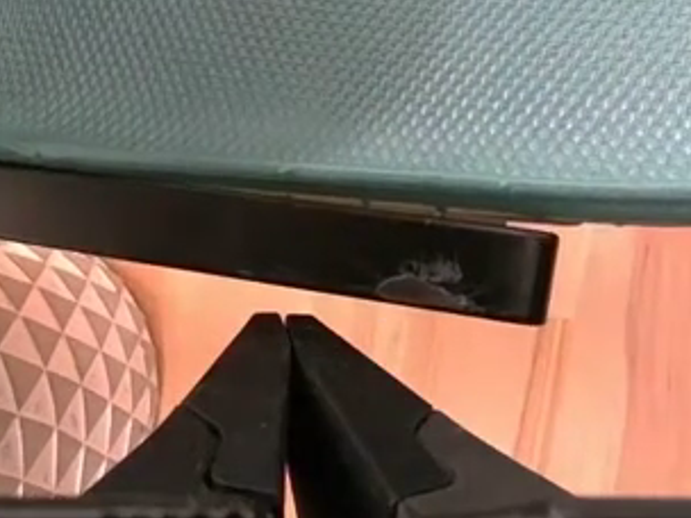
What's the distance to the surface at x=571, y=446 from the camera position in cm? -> 26.2 cm
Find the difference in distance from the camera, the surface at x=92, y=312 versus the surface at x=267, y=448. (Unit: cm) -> 18.0 cm
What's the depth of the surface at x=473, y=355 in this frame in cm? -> 26.5 cm
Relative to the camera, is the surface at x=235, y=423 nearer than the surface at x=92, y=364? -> Yes
